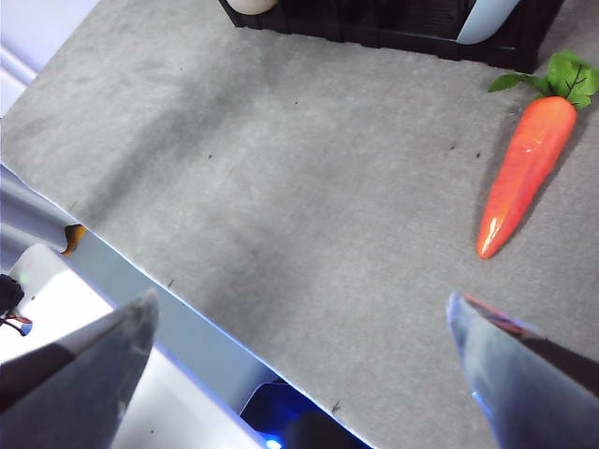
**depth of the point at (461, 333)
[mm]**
125

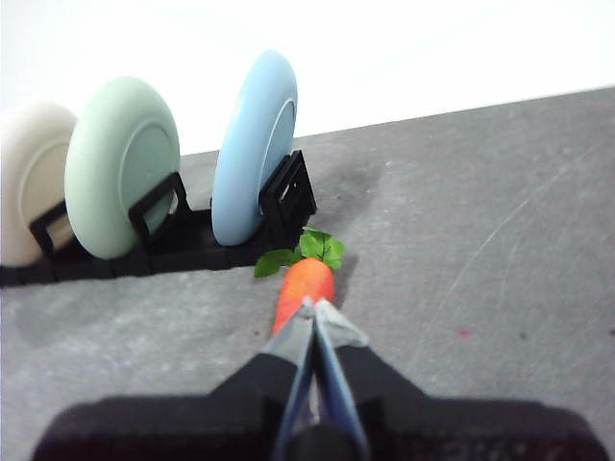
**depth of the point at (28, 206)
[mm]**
476

